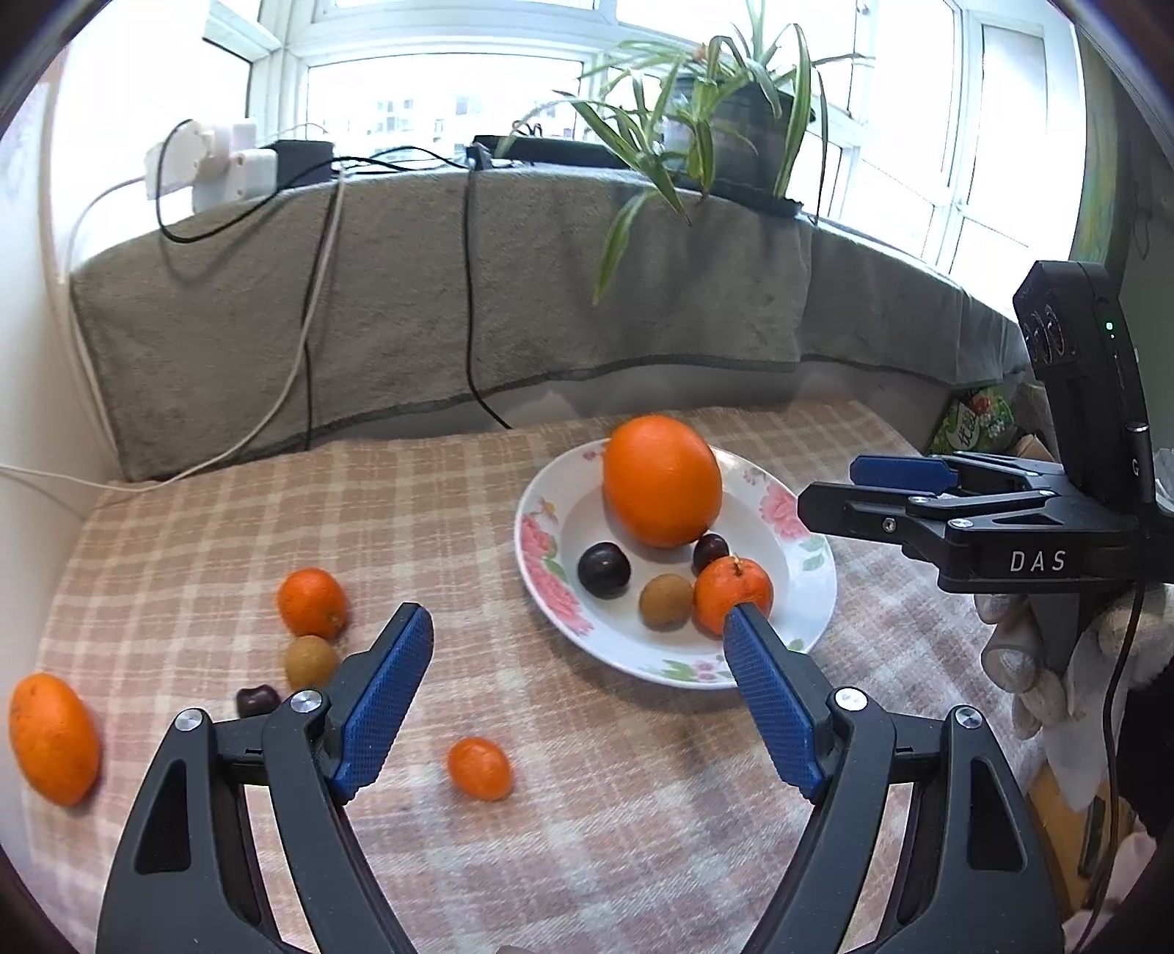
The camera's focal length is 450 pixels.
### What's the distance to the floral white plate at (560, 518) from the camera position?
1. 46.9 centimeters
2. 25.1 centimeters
2. 25.1 centimeters

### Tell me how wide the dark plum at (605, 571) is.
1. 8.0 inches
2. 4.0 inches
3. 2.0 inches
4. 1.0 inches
4. 1.0 inches

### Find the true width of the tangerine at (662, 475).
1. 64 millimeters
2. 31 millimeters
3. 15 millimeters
1. 64 millimeters

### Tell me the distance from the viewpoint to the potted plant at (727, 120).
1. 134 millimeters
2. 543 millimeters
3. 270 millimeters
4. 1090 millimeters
3. 270 millimeters

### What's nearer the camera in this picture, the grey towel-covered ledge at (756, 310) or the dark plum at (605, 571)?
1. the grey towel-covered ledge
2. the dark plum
2. the dark plum

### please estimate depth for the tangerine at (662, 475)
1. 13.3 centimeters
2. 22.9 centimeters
2. 22.9 centimeters

